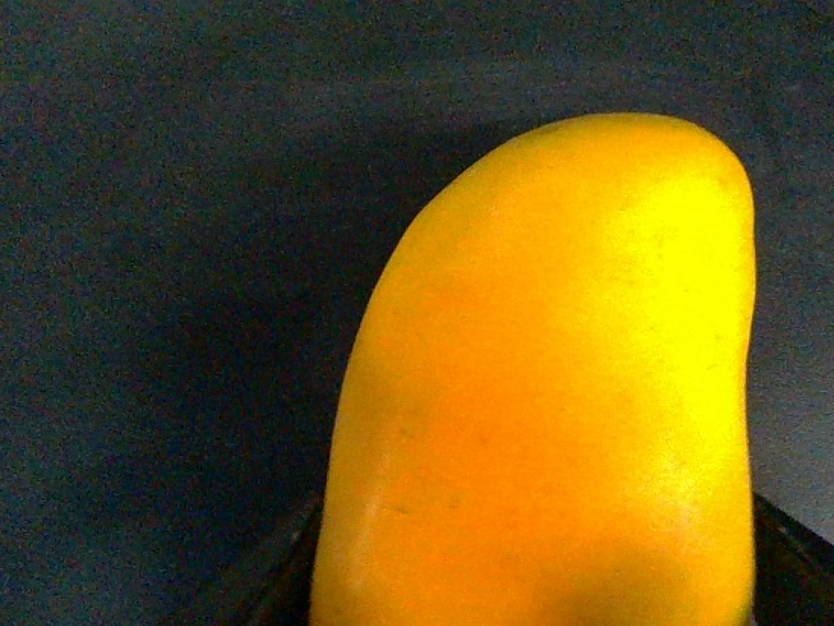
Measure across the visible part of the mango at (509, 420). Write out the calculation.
True span ≈ 5.4 cm
Edge pixels: (336, 420), (745, 422)
Span in the image = √((745 − 336)² + (422 − 420)²) = 409 px
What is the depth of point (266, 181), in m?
0.12
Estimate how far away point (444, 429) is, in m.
0.07
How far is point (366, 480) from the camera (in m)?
0.07
